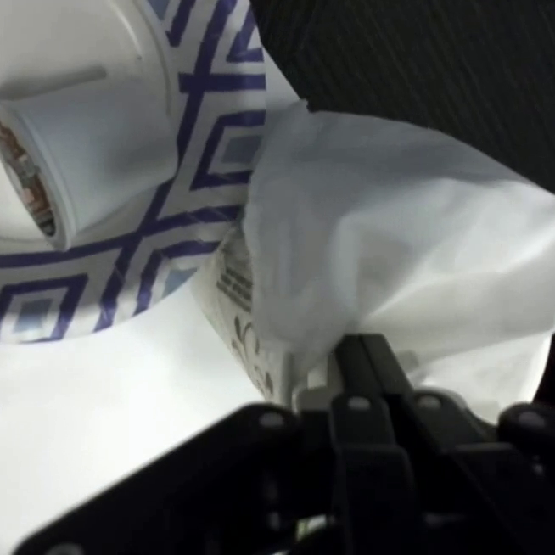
Q1. Estimate depth: the small cup.
[a] 12.0 cm
[b] 27.2 cm
[c] 18.0 cm
A1. c

Q2. How wide do my fingers need to spread to hold the small cup?
[a] 1.4 cm
[b] 0.7 cm
[c] 5.1 cm
[d] 2.6 cm
A2. c

